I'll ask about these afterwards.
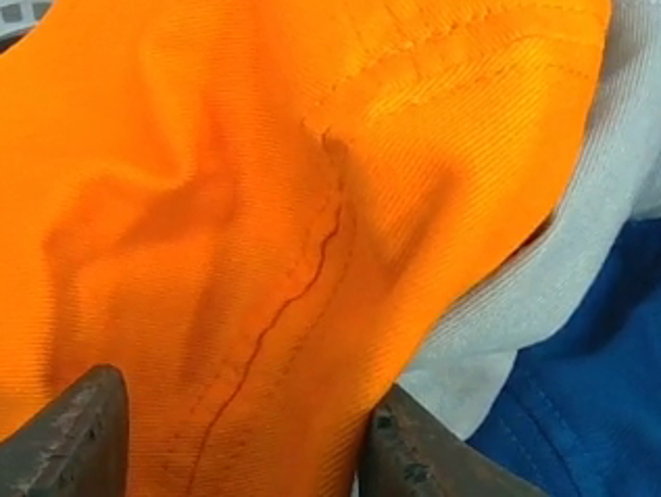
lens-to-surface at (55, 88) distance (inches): 7.4
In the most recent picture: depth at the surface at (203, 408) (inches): 5.9
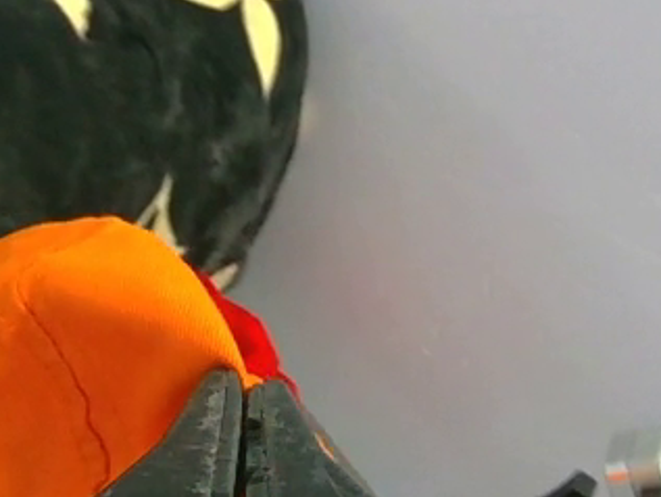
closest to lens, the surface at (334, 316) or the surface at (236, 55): surface at (236, 55)
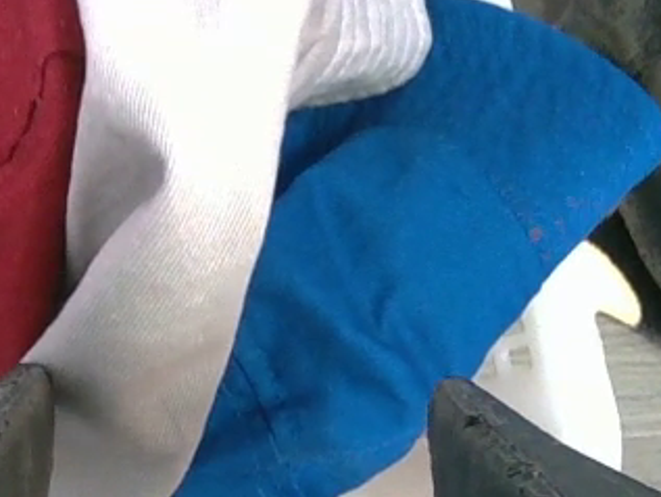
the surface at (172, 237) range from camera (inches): 5.2
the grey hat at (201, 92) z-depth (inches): 5.4
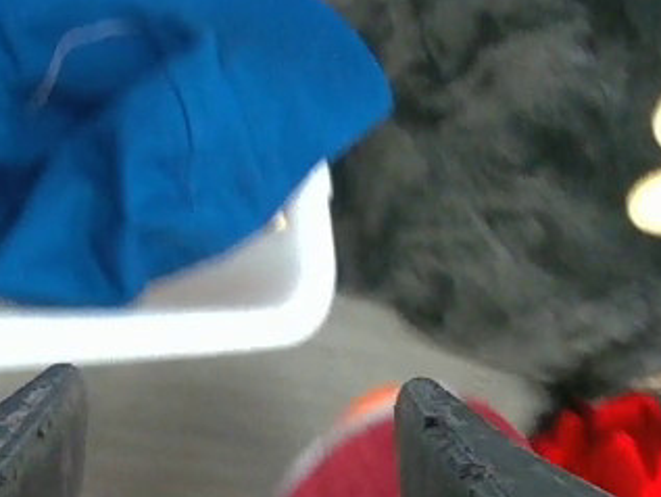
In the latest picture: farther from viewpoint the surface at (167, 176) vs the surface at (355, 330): surface at (355, 330)
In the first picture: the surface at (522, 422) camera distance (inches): 8.4
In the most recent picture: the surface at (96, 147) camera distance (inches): 11.8
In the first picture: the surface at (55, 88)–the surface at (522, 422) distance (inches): 5.1
